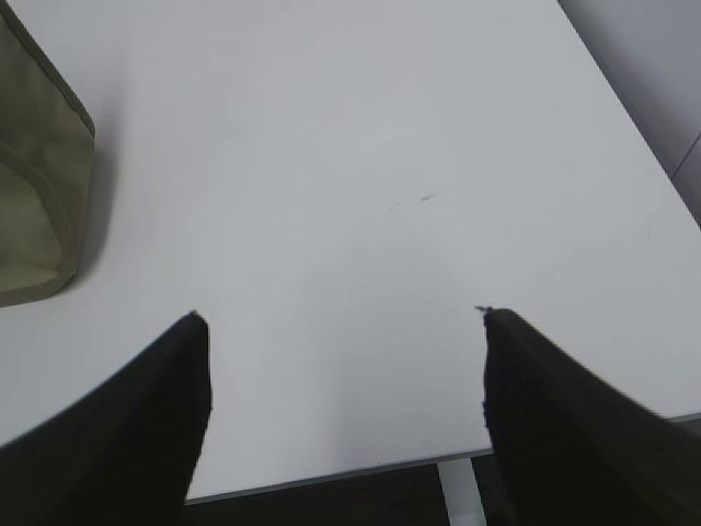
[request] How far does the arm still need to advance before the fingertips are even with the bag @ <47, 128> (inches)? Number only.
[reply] 12
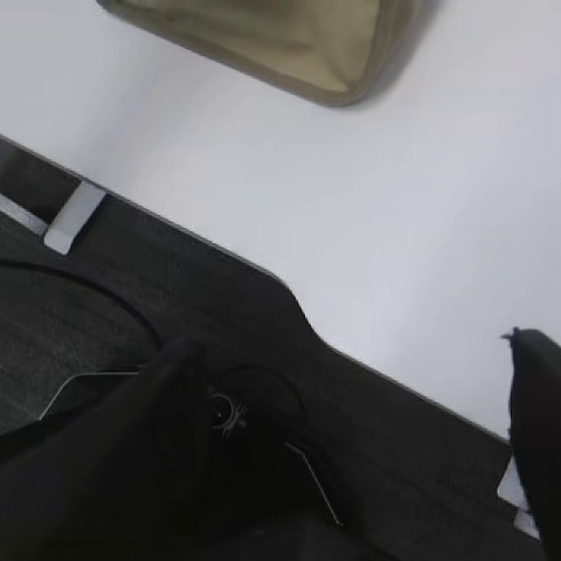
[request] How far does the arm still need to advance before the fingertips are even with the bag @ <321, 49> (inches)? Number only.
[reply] 12
